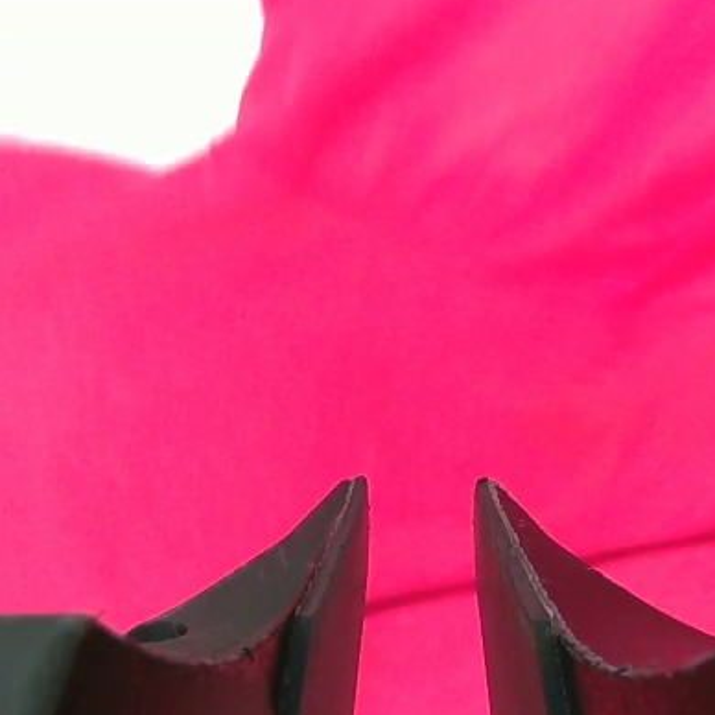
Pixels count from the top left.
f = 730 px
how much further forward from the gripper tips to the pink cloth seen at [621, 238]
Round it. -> 7 centimeters
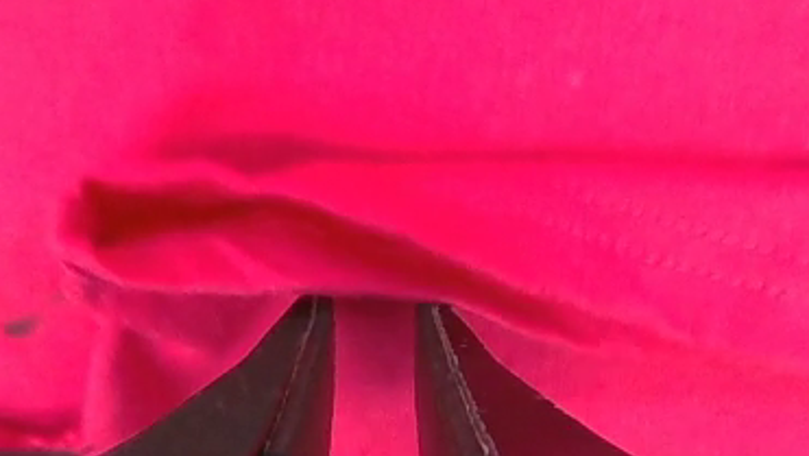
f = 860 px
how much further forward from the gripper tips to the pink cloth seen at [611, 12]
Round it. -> 3 centimeters
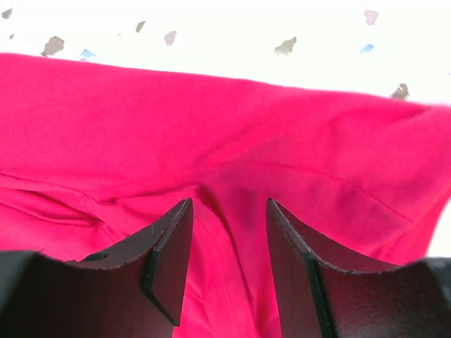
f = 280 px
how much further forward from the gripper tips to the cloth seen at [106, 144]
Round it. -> 5 centimeters
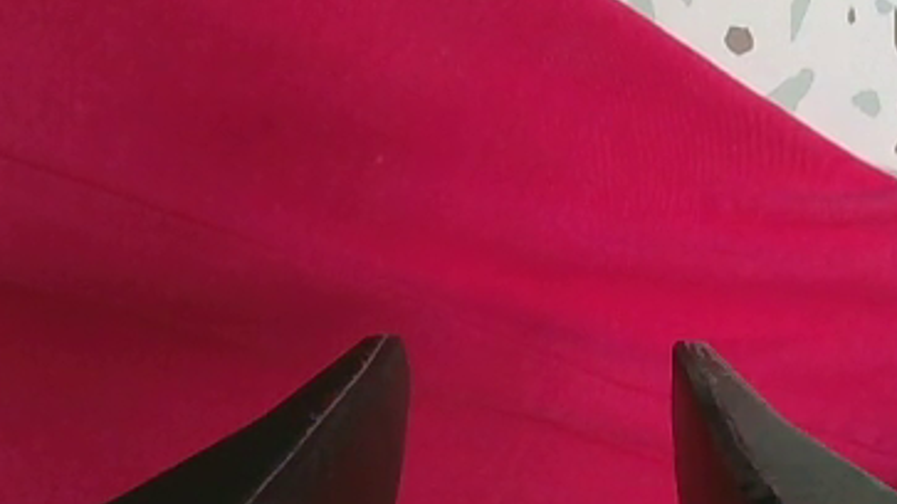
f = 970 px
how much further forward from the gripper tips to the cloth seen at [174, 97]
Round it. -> 5 centimeters
